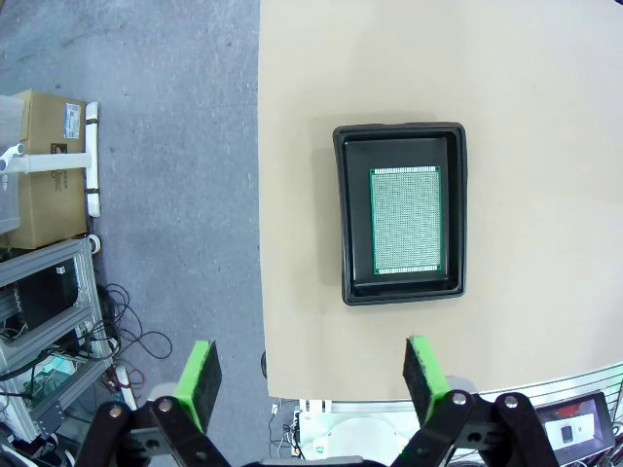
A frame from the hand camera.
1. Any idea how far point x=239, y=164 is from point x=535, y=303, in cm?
108.3 cm
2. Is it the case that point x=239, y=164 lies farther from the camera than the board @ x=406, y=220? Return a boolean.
true
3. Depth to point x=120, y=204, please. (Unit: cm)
132.1 cm
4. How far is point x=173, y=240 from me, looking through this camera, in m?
1.338 m
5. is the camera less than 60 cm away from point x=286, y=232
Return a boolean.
true
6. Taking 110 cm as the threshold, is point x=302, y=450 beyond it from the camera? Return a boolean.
false
